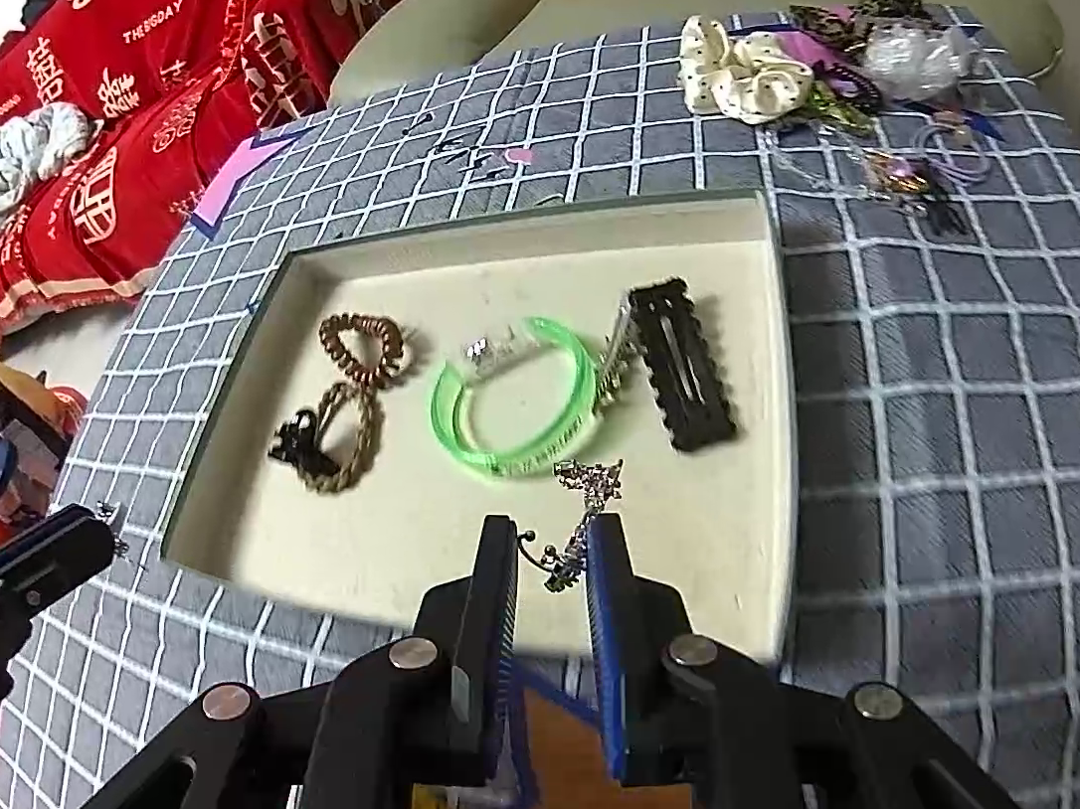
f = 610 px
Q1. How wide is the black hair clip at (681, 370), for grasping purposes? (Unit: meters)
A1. 0.028 meters

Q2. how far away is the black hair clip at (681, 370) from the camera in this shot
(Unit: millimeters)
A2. 257 millimeters

